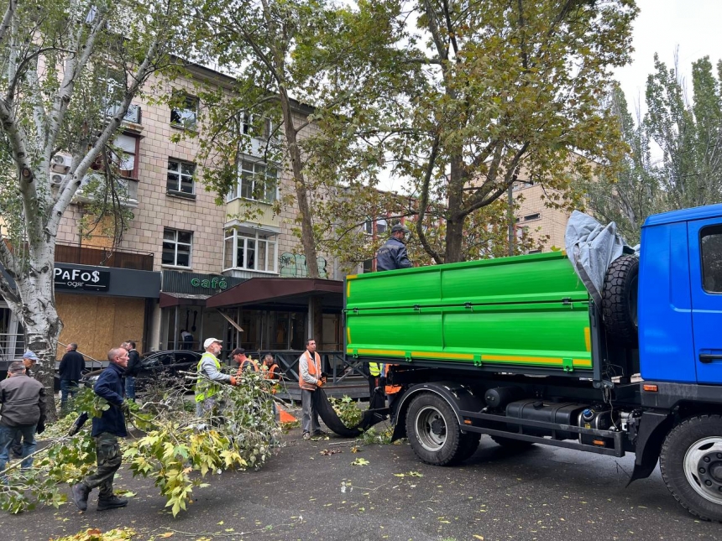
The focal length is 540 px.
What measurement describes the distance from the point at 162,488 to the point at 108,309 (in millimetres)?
19267

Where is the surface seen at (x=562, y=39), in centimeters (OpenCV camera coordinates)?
(500, -576, 1351)

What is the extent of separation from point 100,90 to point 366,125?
6.72m

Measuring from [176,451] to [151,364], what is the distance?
1179 cm

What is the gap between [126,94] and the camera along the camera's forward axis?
12.3m

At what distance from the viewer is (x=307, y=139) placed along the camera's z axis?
12.8 meters

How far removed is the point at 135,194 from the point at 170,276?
3.79 m

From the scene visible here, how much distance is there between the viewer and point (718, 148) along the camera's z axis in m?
18.0

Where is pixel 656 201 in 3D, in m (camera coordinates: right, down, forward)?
(10.35, -2.41, 19.00)

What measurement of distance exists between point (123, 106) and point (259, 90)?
4523 mm

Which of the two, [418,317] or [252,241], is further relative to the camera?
[252,241]

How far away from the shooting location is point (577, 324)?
5391 millimetres

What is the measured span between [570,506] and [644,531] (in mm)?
784

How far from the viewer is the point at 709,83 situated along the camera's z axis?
744 inches

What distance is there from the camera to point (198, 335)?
81.5 feet

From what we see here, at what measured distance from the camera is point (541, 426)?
5.76 meters

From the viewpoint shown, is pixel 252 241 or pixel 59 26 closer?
pixel 59 26

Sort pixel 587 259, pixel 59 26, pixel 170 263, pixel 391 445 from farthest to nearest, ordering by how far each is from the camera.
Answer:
pixel 170 263 > pixel 59 26 > pixel 391 445 > pixel 587 259

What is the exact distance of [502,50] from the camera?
11602 millimetres

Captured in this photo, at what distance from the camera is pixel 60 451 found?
586 centimetres

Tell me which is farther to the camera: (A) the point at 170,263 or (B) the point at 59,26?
(A) the point at 170,263

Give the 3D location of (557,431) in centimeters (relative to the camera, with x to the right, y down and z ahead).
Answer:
(207, 170, 574)

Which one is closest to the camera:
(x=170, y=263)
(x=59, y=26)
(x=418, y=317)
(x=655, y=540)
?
(x=655, y=540)
